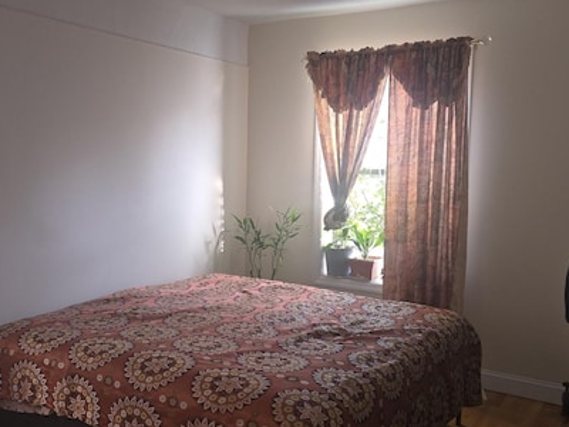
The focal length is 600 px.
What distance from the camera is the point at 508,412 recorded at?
3731 millimetres

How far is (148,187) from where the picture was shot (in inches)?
161

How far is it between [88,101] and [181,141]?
88cm

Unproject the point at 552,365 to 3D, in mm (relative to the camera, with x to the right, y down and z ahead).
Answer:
(1688, 959, 3886)

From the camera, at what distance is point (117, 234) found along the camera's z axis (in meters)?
3.87

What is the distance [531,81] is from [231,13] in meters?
2.16

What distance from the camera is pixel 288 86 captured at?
15.7 ft

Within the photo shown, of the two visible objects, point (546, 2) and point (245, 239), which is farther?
point (245, 239)

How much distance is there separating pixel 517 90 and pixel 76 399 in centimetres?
315

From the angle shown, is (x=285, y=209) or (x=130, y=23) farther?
(x=285, y=209)

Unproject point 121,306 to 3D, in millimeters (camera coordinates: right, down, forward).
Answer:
(-931, 532, 3393)

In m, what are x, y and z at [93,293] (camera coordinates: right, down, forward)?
(-1.20, 0.50, 3.72)

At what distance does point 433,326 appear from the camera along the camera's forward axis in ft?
10.2

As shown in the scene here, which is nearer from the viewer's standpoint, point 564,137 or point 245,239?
point 564,137

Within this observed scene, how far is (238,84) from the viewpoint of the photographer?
490cm

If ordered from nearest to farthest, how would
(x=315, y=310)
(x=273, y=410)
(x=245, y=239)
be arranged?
(x=273, y=410), (x=315, y=310), (x=245, y=239)

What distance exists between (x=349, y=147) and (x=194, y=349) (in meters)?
2.27

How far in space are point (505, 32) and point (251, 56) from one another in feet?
6.45

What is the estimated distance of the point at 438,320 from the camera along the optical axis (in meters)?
3.21

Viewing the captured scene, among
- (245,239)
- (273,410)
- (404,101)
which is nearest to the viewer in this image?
(273,410)

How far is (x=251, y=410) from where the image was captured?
214 centimetres

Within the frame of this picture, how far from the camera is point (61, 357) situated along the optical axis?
8.70ft

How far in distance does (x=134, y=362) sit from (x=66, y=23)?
80.6 inches
